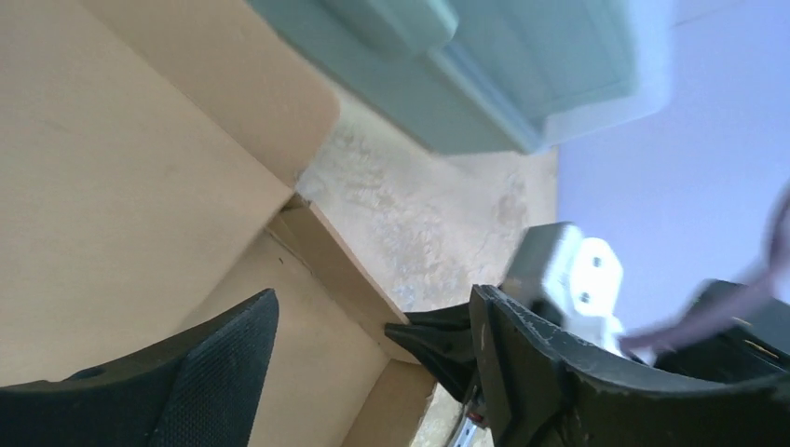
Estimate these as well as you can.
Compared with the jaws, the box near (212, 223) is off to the left.
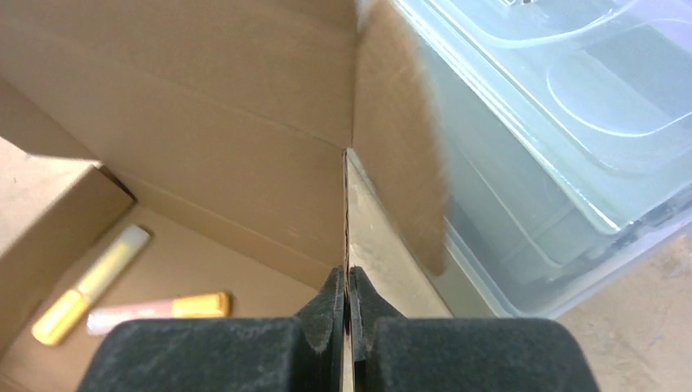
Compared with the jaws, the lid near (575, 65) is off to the right.
